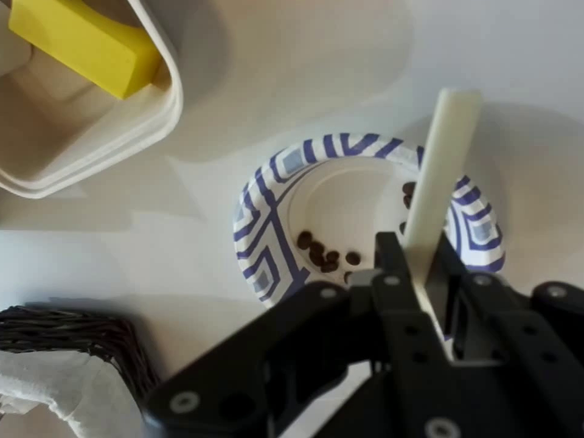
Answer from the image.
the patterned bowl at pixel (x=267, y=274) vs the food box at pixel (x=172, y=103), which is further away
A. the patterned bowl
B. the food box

A

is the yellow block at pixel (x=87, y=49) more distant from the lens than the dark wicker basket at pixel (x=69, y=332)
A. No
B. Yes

A

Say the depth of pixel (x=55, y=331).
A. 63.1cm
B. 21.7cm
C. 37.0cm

C

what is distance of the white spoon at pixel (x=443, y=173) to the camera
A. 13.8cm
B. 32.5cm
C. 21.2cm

A

